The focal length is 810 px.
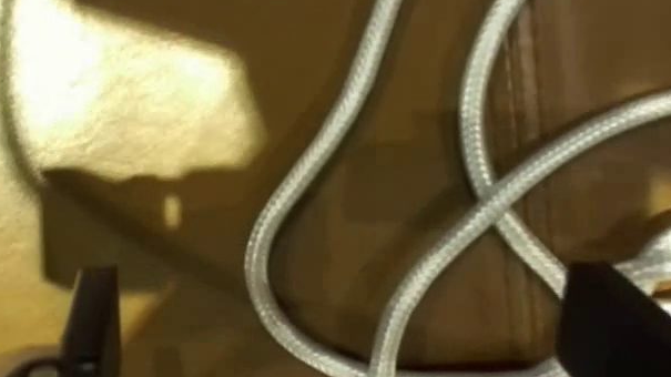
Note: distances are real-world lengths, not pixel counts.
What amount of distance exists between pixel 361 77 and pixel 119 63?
0.061m

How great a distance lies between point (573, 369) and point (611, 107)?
72 millimetres

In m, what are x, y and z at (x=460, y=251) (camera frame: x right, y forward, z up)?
(0.031, 0.213, -0.016)

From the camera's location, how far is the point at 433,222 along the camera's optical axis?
0.710ft

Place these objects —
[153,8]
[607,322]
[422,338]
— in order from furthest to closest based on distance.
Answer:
[422,338], [153,8], [607,322]

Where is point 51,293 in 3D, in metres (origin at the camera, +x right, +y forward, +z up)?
(-0.079, 0.217, -0.029)

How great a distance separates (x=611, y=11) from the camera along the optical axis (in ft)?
0.671

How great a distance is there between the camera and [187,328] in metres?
0.221

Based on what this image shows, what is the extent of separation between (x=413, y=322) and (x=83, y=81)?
108mm

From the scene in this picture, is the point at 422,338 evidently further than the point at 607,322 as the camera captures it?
Yes

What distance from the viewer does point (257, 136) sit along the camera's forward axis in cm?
21.0

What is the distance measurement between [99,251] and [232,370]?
5.0 cm

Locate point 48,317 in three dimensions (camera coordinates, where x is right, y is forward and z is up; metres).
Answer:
(-0.080, 0.218, -0.036)

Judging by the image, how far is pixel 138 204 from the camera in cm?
21.3

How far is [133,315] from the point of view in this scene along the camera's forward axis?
0.721 feet

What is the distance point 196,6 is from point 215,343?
0.091 metres

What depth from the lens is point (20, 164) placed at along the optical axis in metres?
0.208

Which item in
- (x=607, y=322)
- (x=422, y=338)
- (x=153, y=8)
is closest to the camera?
(x=607, y=322)

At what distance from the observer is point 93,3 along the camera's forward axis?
0.659ft

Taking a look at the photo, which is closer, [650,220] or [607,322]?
[607,322]

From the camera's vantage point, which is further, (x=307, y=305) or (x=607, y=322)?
(x=307, y=305)

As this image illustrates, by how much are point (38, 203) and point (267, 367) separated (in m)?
0.078

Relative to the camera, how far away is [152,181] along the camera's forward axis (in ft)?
0.694
